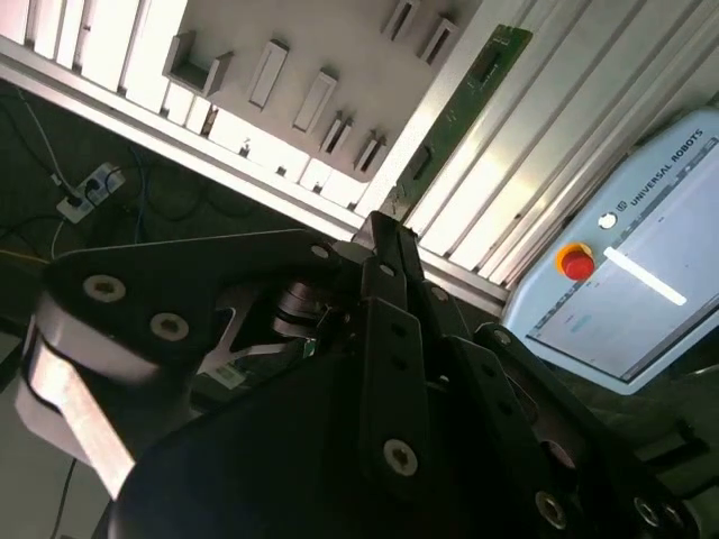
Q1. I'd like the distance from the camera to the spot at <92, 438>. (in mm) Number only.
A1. 70

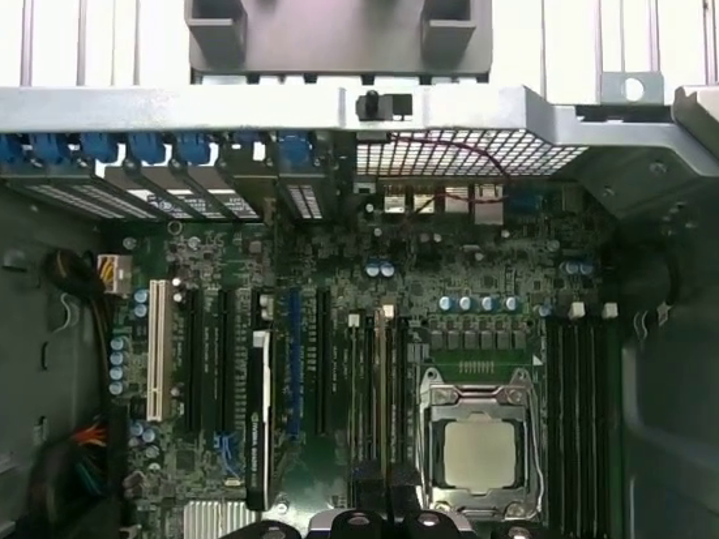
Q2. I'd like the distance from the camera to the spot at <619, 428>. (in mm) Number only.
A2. 320

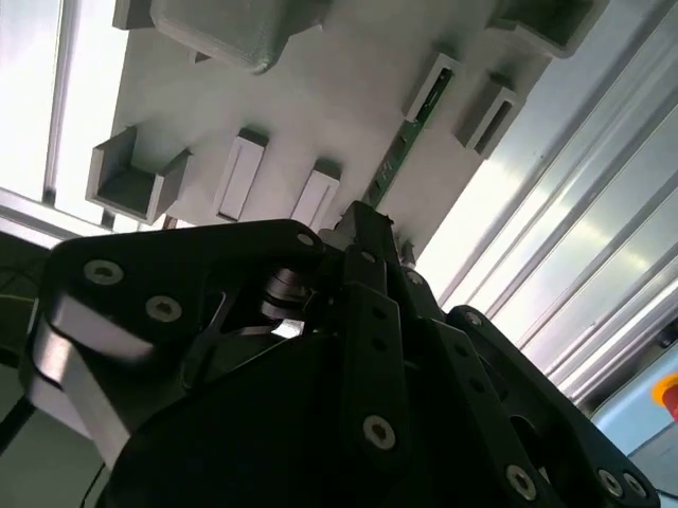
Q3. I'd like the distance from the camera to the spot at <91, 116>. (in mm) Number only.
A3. 251

